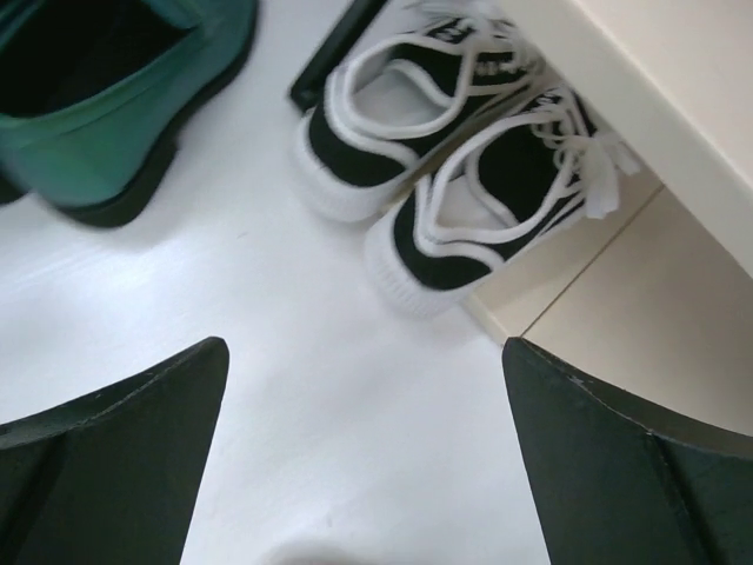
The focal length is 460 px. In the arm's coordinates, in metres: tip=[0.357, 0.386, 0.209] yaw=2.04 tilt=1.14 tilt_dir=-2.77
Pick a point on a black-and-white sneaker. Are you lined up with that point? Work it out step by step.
Black-and-white sneaker: pixel (398, 102)
Spot straight below the gripper: (313, 381)
Error right in the image ≈ 0.045 m
Error up in the image ≈ 0.186 m
Image right, in the arm's axes = (cos(yaw), sin(yaw)) = (cos(2.04), sin(2.04)) = (-0.452, 0.892)
Image up, in the arm's axes = (-sin(yaw), cos(yaw)) = (-0.892, -0.452)
Move = error right * image right + error up * image up = 0.045 * (-0.452, 0.892) + 0.186 * (-0.892, -0.452) = (-0.186, -0.044) m
New position = tip + move = (0.357, 0.386) + (-0.186, -0.044) = (0.171, 0.342) m
Length of the move = sqrt((-0.186)^2 + (-0.044)^2) = 0.191 m
Lined up (within 0.02 m)? 0.191 >= 0.02, so no
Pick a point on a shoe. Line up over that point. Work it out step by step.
Shoe: pixel (537, 171)
Spot straight below the gripper: (313, 381)
Error right in the image ≈ 0.129 m
Error up in the image ≈ 0.129 m
Image right, in the arm's axes = (cos(yaw), sin(yaw)) = (cos(2.04), sin(2.04)) = (-0.452, 0.892)
Image up, in the arm's axes = (-sin(yaw), cos(yaw)) = (-0.892, -0.452)
Move = error right * image right + error up * image up = 0.129 * (-0.452, 0.892) + 0.129 * (-0.892, -0.452) = (-0.173, 0.057) m
New position = tip + move = (0.357, 0.386) + (-0.173, 0.057) = (0.184, 0.443) m
Length of the move = sqrt((-0.173)^2 + 0.057^2) = 0.182 m
Lined up to begin with (within 0.02 m)? 0.182 >= 0.02, so no
